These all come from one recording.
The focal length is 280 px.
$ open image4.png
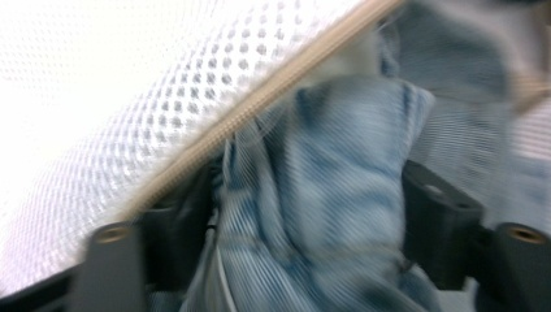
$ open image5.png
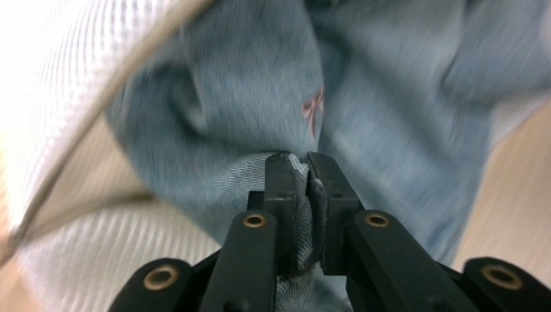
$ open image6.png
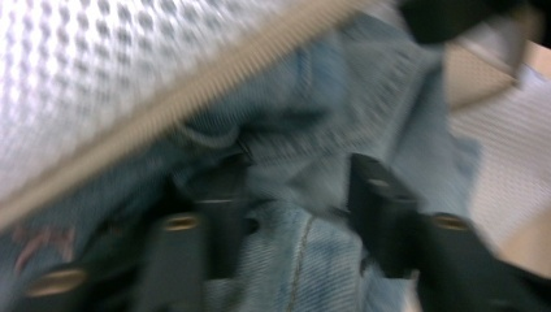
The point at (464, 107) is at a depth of 21.2 cm.
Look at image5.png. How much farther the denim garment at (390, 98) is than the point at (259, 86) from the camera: 3.0 cm.
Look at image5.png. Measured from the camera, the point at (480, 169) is 13.3 cm away.
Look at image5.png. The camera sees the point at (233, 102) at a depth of 9.0 cm.
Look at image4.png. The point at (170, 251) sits 7.2 cm from the camera.
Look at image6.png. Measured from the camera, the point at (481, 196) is 17.8 cm away.
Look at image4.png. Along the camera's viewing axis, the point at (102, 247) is 6.2 cm out.
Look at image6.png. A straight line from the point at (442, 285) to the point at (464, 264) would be 0.6 cm long.
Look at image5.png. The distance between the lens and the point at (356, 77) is 12.0 cm.
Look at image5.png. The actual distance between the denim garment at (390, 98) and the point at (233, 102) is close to 7.0 cm.
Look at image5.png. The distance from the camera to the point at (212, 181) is 9.5 cm.
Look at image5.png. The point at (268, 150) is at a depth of 9.6 cm.
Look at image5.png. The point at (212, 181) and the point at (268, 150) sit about 2.2 cm from each other.
